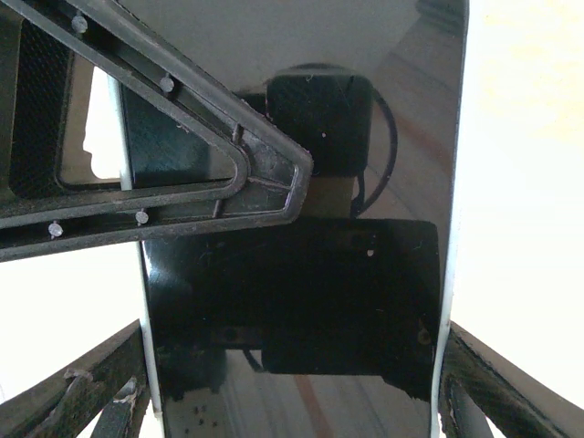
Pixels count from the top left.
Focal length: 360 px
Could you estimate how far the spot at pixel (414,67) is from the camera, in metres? That's 0.071m.
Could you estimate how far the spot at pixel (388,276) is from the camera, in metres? That's 0.081m.
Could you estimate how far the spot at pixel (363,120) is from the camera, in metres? That's 0.074m.
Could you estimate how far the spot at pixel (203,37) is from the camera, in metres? That's 0.072m.
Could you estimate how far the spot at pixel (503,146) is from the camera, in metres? That's 0.225m.
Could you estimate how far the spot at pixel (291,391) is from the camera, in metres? That's 0.087m.
